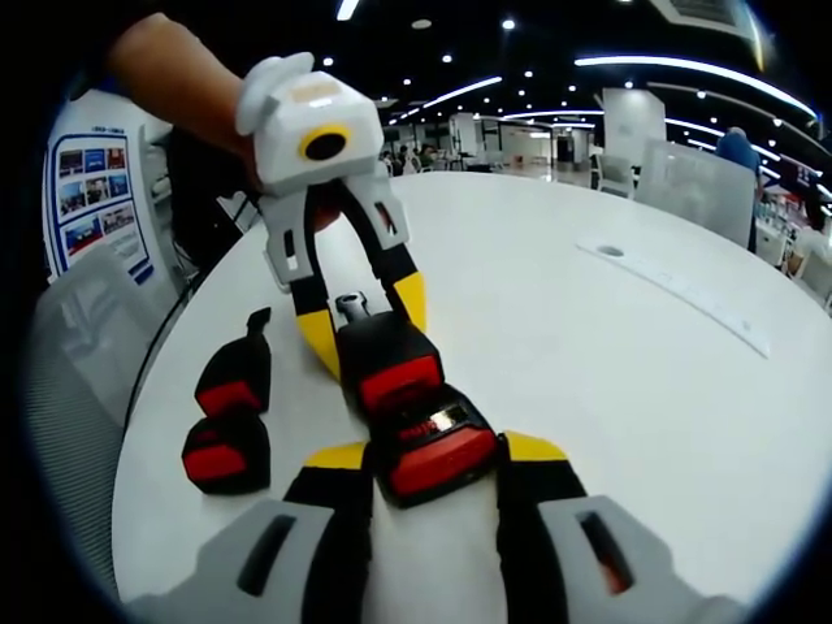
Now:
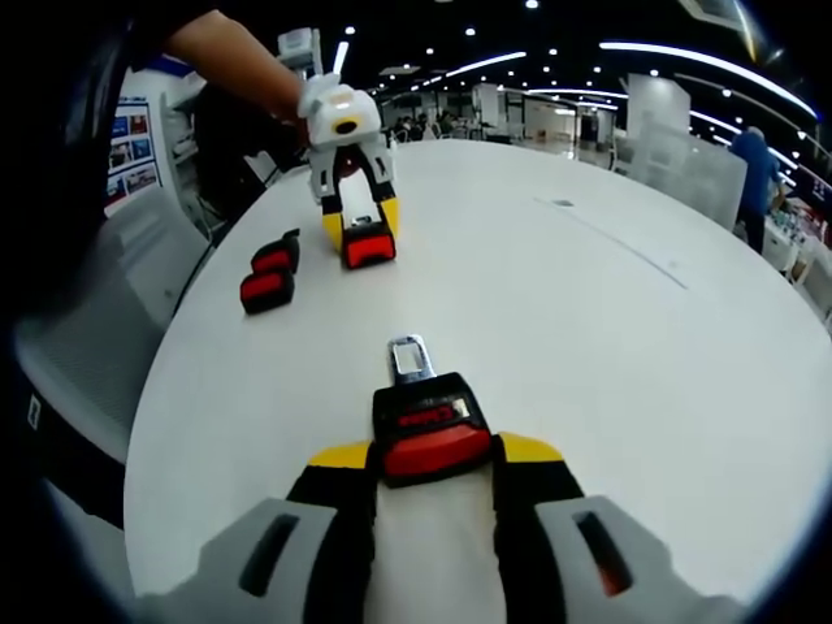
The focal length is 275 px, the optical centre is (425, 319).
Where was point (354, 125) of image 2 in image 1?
[340, 141]
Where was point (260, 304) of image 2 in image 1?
[222, 484]
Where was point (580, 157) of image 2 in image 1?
[558, 179]
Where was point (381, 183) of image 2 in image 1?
[390, 248]
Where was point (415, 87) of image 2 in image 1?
[393, 121]
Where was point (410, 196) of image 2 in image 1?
[417, 250]
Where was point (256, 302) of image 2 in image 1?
[215, 480]
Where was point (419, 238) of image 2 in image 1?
[457, 332]
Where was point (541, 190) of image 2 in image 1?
[571, 231]
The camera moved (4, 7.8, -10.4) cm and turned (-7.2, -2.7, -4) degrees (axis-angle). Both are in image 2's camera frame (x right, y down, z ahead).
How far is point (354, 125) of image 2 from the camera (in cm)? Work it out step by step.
Same point in image 1: (340, 141)
Lens distortion: too large to triangulate
Estimated depth ~ 21.2 cm
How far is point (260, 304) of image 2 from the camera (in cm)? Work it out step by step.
Same point in image 1: (222, 484)
Lens distortion: too large to triangulate
Estimated depth ~ 21.2 cm
